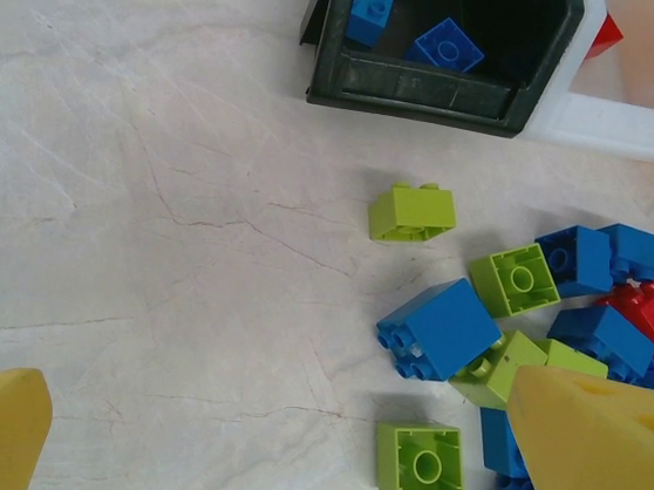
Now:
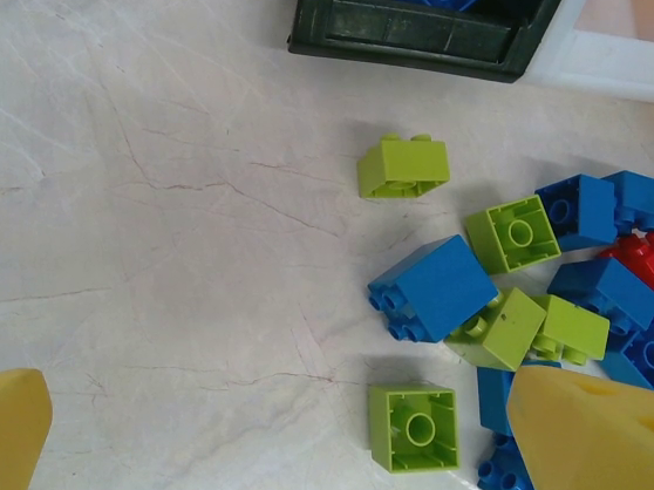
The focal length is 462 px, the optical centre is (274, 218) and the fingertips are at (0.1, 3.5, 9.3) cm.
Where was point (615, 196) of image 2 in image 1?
[611, 247]
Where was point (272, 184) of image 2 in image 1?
[288, 224]
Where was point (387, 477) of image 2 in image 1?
out of view
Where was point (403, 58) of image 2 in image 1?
[412, 111]
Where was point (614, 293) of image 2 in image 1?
[611, 340]
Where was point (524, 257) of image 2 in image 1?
[525, 302]
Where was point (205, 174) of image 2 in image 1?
[226, 212]
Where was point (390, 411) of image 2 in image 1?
[398, 448]
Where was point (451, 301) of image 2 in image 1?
[456, 342]
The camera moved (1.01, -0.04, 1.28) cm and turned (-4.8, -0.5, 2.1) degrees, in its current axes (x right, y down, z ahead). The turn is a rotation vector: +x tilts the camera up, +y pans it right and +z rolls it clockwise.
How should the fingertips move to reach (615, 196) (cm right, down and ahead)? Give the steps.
Same point in image 1: (611, 247)
Lens distortion: small
With the camera's turn undone = (611, 247) rotated by (4.8, 0.5, -2.1) degrees = (617, 196)
Shift in x = 617 - 615 = 2 px, too small to triangulate
Estimated depth ≈ 22.9 cm
Right of the camera ≈ 17.2 cm
Down from the camera ≈ -1.1 cm
Offset = (right, down, depth) - fingertips = (17.2, -1.1, 22.9) - (0.1, 3.5, 9.3) = (17.1, -4.6, 13.6) cm
Between the fingers? no
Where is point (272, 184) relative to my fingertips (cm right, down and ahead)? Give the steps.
Same point in image 1: (288, 224)
Lens distortion: small
With the camera's turn undone = (288, 224) rotated by (4.8, 0.5, -2.1) degrees = (292, 185)
Shift in x = 292 - 272 = 20 px
Pixels from centre = 292 - 274 = 18 px
Depth = (focal length × move right - pixels from centre × move ahead) / shift = (462 × 1.01 - 18 × 1.28) / 20 = (466.62 - 23.04) / 20 = 443.58 / 20 = 22.2 cm
Right of the camera = (x - centre x) × depth / focal length = (272 - 274) × 22.2 / 462 = -0.1 cm
Down from the camera = (y - centre y) × depth / focal length = (184 - 218) × 22.2 / 462 = -1.6 cm
Offset = (right, down, depth) - fingertips = (-0.1, -1.6, 22.2) - (0.1, 3.5, 9.3) = (-0.2, -5.1, 12.9) cm
Between the fingers? no
